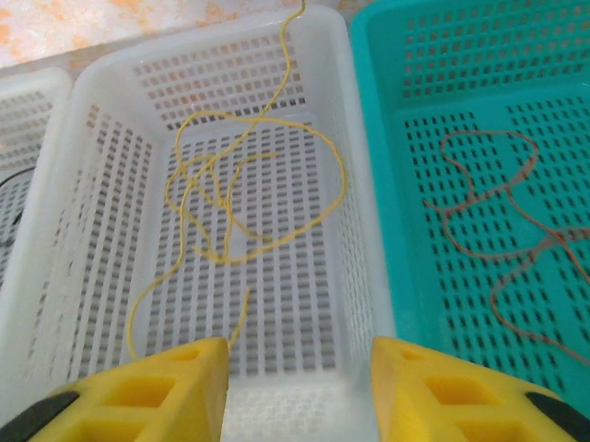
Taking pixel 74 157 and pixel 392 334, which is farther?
pixel 74 157

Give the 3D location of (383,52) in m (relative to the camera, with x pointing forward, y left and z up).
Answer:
(0.314, -0.075, 0.146)

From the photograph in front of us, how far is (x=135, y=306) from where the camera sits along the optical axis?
1.085 ft

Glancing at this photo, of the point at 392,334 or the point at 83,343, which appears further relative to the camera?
the point at 83,343

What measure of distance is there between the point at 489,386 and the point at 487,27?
337mm

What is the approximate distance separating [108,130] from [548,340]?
42.2 centimetres

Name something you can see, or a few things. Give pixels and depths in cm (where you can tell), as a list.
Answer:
- thin curly yellow cable (230, 215)
- white perforated plastic basket (369, 230): 22.1 cm

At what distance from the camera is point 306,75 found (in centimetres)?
36.4

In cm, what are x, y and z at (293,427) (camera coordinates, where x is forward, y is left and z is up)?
(21.7, 0.3, -12.7)

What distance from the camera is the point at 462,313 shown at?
10.94 inches

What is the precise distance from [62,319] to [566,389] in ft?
1.211

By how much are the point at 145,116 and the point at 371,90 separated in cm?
26.1

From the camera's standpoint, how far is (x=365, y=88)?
0.856ft

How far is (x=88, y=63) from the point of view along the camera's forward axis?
379 mm

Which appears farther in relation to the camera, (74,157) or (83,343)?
(74,157)

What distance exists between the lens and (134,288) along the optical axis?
1.115 feet

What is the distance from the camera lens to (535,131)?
1.097 feet

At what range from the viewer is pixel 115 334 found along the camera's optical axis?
31.2 centimetres
